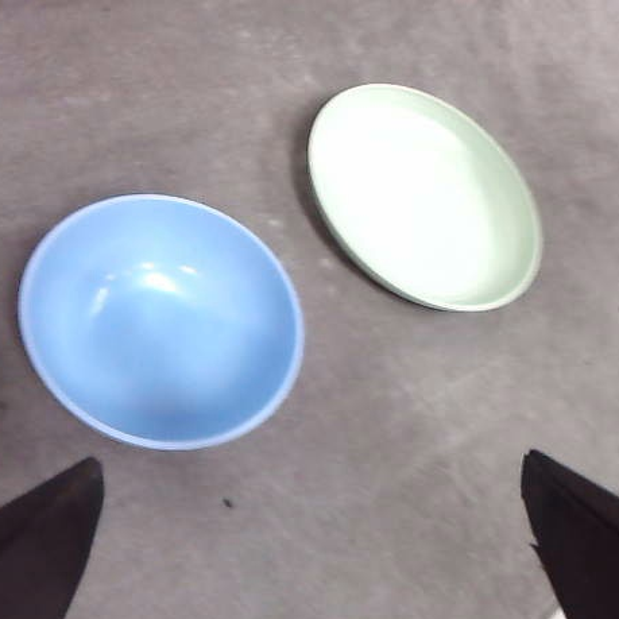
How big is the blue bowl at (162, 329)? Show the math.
Physical size ≈ 13.7 cm
Edge pixels: (19, 321), (301, 321)
Size in the image = 301 − 19 = 282 px
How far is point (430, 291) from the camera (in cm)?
44.8
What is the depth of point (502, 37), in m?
0.645
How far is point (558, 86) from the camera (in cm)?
65.0
